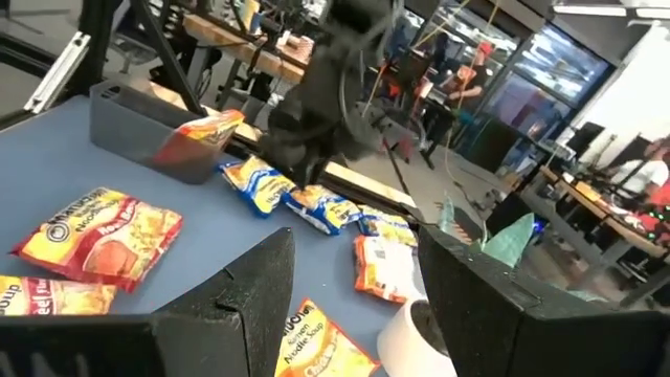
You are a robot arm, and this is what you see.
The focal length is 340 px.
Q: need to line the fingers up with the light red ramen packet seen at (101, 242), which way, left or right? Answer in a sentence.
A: Relative to my fingers, the light red ramen packet seen at (101, 242) is on my left.
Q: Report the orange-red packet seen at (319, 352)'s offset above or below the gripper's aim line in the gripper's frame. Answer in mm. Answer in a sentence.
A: The gripper's vertical error to the orange-red packet seen at (319, 352), expressed in its own frame, is 230 mm down.
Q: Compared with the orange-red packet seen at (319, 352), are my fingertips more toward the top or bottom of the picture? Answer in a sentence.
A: The fingertips are closer to the top edge than the orange-red packet seen at (319, 352).
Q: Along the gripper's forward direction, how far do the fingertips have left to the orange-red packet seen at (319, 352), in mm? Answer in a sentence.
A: Only counting the approach direction, the orange-red packet seen at (319, 352) is forward of the fingertip plane by 173 mm.
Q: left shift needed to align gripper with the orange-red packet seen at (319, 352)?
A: Yes
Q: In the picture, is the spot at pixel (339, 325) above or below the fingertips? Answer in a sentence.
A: The spot at pixel (339, 325) appears below the fingertips in the picture.
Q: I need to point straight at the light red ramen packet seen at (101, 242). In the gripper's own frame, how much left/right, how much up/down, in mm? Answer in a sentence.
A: The sideways and vertical offset from the gripper's axis to the light red ramen packet seen at (101, 242) is 239 mm left and 114 mm down.
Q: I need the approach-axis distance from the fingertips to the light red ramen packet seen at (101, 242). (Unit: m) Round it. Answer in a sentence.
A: Along the tool axis, the light red ramen packet seen at (101, 242) sits beyond the tool tip by 0.20 m.
